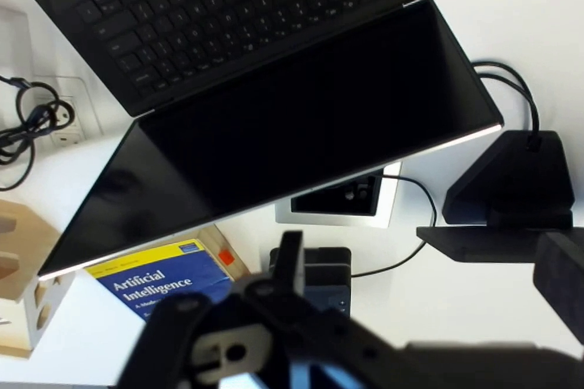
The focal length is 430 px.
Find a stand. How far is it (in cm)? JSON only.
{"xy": [510, 181], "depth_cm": 53.4}
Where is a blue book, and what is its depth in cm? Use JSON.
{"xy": [174, 275], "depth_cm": 55.5}
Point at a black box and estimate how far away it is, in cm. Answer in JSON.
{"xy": [327, 281], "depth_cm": 57.9}
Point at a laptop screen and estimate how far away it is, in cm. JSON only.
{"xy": [299, 116], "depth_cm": 34.2}
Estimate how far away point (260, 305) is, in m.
0.108
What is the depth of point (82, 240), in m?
0.322
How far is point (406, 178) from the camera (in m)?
0.548
